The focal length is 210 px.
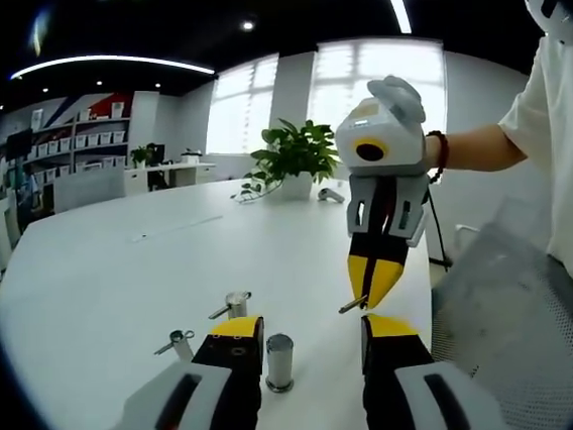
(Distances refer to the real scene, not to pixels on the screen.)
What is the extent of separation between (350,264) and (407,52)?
9.676ft

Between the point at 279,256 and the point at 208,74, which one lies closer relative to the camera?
the point at 279,256

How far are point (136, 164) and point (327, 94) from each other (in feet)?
9.699

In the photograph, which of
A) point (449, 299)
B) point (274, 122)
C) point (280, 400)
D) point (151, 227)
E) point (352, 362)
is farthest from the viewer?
point (274, 122)

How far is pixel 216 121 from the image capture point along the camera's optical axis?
12.832 feet

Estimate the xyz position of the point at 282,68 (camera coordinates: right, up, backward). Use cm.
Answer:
(-11.7, 228.6, -276.3)

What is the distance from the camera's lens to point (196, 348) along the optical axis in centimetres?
18.1

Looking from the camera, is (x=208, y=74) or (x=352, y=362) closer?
(x=352, y=362)

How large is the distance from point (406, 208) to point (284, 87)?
326.1 centimetres

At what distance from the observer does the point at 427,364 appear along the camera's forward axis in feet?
0.162

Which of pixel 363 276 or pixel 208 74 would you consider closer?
pixel 363 276

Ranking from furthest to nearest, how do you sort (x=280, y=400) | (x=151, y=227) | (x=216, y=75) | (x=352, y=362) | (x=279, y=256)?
(x=216, y=75)
(x=151, y=227)
(x=279, y=256)
(x=352, y=362)
(x=280, y=400)

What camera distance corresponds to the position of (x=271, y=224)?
596 millimetres

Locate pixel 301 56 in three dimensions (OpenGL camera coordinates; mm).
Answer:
(145, 2386, -2552)

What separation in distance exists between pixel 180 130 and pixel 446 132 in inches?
218.22

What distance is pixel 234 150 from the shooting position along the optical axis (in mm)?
3698

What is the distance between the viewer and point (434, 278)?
64.55 inches

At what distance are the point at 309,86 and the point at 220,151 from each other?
2.159 metres

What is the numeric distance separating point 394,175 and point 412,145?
4.0cm

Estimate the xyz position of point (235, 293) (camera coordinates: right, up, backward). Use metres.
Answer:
(-0.049, -0.073, -0.189)

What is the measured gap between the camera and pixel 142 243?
402mm

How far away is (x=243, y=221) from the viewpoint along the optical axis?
60.8 cm

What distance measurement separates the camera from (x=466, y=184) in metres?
1.716
